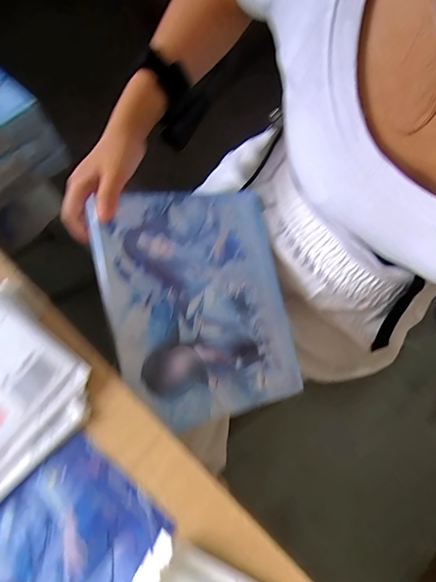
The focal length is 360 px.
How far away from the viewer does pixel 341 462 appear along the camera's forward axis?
0.883m

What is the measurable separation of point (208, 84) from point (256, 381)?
340mm

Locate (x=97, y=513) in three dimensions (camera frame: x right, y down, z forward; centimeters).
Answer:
(-8.5, 15.7, 25.2)

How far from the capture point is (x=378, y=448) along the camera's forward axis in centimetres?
90.6

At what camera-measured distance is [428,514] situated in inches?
34.43

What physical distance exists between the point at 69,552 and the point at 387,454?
2.910 ft

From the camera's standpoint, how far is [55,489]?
0.254 m

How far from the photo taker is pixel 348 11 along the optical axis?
0.187 m

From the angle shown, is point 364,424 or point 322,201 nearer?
point 322,201

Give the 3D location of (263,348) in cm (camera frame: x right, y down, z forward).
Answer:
(5.0, 6.3, 39.1)

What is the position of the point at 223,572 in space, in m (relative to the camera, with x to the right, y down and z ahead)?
(0.003, 0.185, 0.235)

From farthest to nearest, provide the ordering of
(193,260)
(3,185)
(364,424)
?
(364,424) > (3,185) > (193,260)

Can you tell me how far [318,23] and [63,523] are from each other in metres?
0.354

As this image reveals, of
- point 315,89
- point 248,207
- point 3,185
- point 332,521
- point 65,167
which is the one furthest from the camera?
point 332,521

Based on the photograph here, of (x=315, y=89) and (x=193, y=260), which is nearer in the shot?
(x=315, y=89)

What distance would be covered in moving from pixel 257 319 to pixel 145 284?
0.128 meters

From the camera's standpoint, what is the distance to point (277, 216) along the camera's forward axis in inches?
16.95

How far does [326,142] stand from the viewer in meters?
0.242

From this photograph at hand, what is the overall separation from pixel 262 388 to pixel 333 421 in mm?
641

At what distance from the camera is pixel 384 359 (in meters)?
0.507

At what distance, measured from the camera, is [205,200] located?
399 millimetres

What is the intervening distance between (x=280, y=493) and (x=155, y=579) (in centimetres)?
71.4

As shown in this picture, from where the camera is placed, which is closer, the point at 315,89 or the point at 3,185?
the point at 315,89
